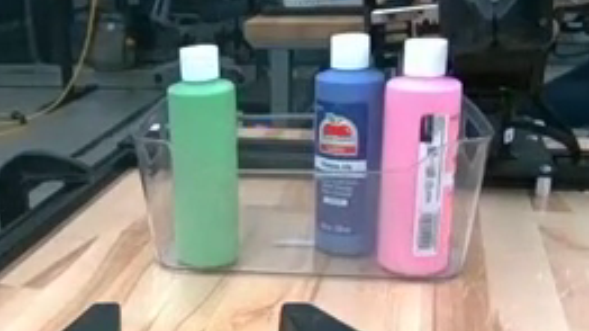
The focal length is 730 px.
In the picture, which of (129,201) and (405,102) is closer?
(405,102)

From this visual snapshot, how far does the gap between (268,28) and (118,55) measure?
11.075 ft

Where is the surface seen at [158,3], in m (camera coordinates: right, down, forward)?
(-0.949, -1.124, 5.044)

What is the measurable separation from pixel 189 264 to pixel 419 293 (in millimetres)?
168

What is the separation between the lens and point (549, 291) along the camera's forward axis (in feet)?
1.767

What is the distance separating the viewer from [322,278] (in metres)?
0.549

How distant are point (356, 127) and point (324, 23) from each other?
148.4 centimetres

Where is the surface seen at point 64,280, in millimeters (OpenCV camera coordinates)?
(-175, 87, 533)

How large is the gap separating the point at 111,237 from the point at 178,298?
13.0 cm

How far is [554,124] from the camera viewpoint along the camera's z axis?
2.444 feet

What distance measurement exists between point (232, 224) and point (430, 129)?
0.158 m

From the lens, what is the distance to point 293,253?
57.3cm

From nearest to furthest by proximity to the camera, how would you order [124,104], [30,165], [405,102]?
[405,102] < [30,165] < [124,104]

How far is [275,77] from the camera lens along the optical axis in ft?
7.226

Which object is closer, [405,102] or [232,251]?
[405,102]

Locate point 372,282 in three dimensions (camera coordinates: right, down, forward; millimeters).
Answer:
(54, 85, 546)

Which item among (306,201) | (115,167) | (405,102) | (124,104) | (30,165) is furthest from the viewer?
(124,104)

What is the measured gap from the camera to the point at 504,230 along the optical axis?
0.645m

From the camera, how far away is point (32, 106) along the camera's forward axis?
4.723 m

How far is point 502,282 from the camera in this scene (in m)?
0.552

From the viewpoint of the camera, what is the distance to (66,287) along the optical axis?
520 mm

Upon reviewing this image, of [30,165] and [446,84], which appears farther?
[30,165]

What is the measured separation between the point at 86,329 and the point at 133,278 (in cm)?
46.6
